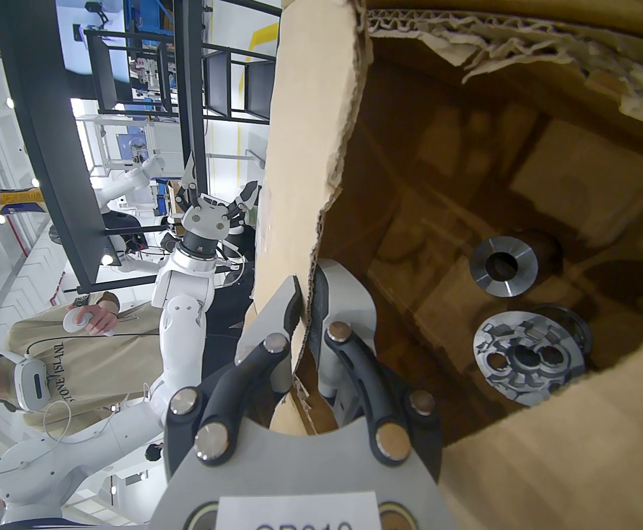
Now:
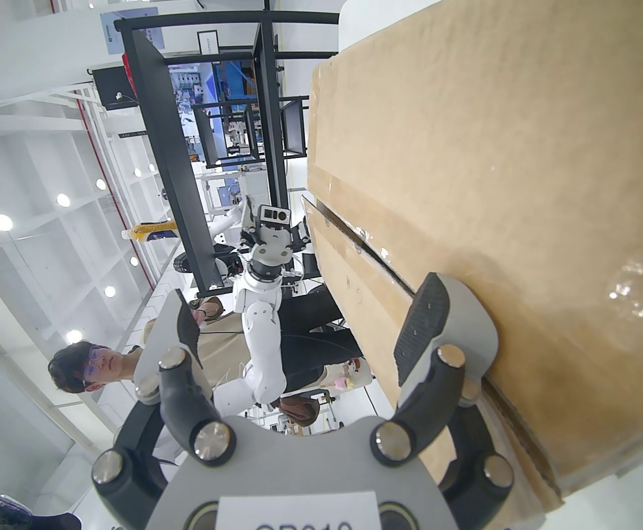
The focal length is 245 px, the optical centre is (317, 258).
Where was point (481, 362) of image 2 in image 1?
moved
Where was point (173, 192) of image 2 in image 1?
[37, 150]
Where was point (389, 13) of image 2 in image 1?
out of view
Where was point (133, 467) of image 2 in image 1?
on the gripper
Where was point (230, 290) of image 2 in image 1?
[125, 282]
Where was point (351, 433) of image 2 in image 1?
on the gripper
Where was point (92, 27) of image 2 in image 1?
out of view
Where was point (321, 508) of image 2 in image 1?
on the gripper
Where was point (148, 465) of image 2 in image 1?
on the gripper
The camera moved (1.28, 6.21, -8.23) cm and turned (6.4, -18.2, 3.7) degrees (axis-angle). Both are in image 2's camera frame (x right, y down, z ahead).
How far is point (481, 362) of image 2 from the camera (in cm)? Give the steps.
Same point in image 1: it moved, so can't triangulate
Estimated depth ≈ 7.4 cm
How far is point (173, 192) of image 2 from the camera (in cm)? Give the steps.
Same point in image 1: (37, 150)
Lens distortion: too large to triangulate
Estimated depth ≈ 68.8 cm
